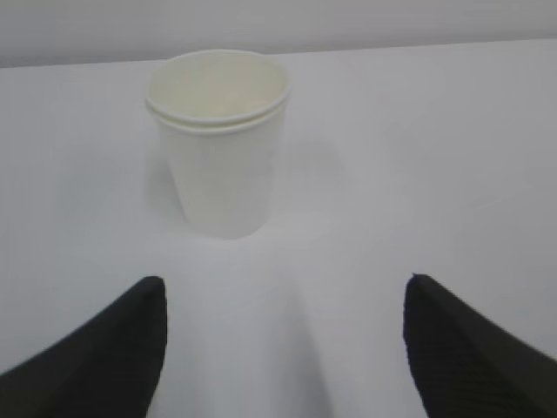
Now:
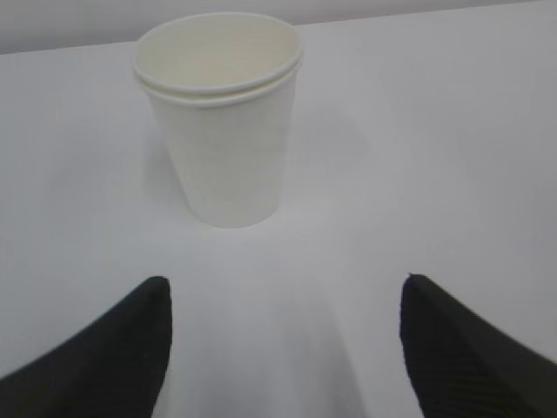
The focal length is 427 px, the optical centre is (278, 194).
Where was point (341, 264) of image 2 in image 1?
[320, 276]
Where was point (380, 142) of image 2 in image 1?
[362, 167]
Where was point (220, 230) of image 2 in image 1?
[213, 241]
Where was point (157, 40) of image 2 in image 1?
[166, 73]
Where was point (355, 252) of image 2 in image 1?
[333, 266]
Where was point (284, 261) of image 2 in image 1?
[269, 272]
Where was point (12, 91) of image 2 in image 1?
[24, 105]
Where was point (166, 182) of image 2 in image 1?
[166, 196]
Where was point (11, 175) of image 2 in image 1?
[23, 184]
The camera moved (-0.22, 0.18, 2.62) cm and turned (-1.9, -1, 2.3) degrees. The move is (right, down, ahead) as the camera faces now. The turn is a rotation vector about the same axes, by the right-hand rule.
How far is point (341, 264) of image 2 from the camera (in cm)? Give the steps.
In image 1: (320, 276)
Lens distortion: small
Corrected for the turn = (320, 276) rotated by (1.9, 1, -2.3) degrees = (330, 260)
Shift in x = 330 − 341 = -11 px
Pixels from centre = 330 − 278 = 52 px
Depth = (focal length × move right − pixels from centre × move ahead) / shift = (427 × (-0.22) − 52 × 2.62) / (-11) = (-93.94 − 136.24) / (-11) = -230.18 / (-11) = 20.9 cm
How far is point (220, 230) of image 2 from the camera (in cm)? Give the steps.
In image 1: (213, 241)
Lens distortion: small
Corrected for the turn = (213, 241) rotated by (1.9, 1, -2.3) degrees = (222, 229)
Shift in x = 222 − 220 = 2 px, too small to triangulate
Estimated depth ≈ 22.7 cm
